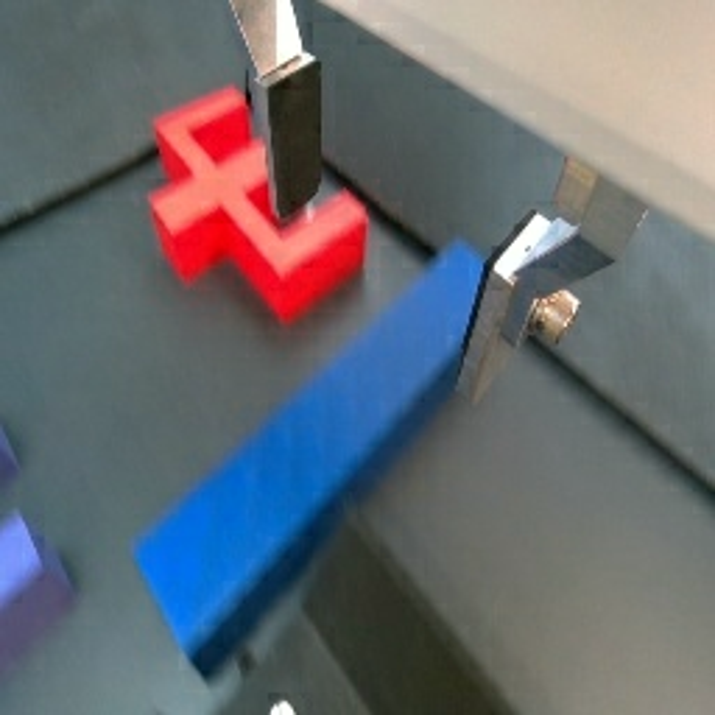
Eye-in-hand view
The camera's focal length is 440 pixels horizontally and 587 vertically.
Query: Work out how far the point at (152,501) is from the camera's viewpoint. Give it in m.
Result: 0.204
Query: distance camera the point at (208,596)
Give it in m.
Result: 0.150
Query: Taking depth into account, what's the distance between the point at (548,501) and the point at (568,180), in m?
Result: 0.149
